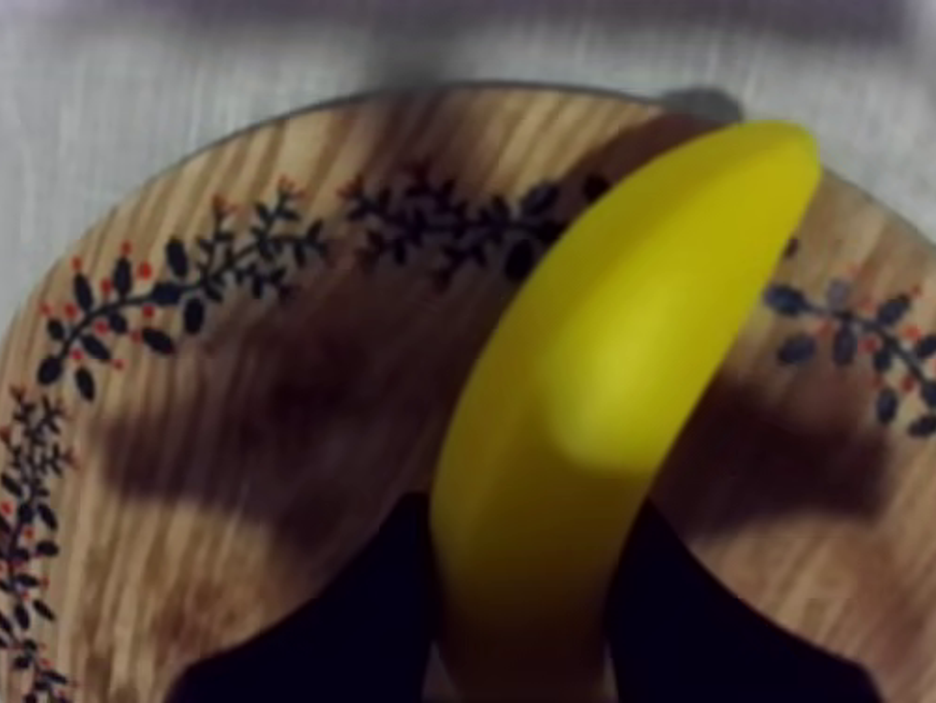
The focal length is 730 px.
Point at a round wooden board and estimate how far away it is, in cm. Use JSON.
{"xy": [208, 429], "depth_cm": 13.6}
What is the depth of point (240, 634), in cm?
15.6
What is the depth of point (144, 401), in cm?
13.3
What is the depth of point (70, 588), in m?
0.148
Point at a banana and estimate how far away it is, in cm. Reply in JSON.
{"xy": [623, 320], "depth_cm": 9.1}
